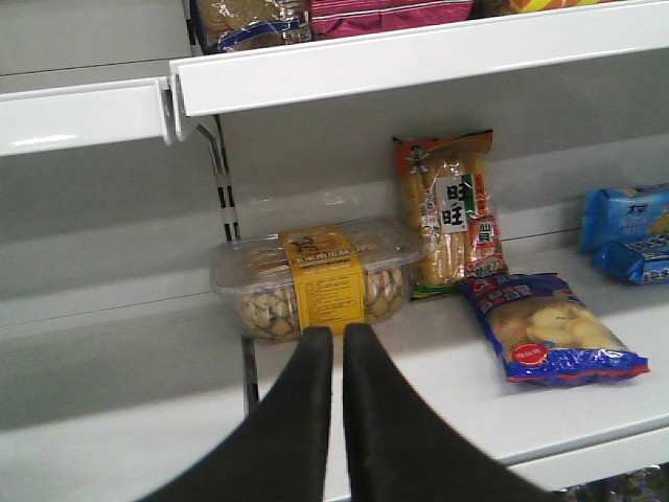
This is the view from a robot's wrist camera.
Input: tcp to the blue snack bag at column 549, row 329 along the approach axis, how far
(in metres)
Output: Roughly 0.317 m ahead of the tips.
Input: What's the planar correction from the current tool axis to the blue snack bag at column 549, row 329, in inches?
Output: Move the gripper 8.0 in right and 7.3 in down.
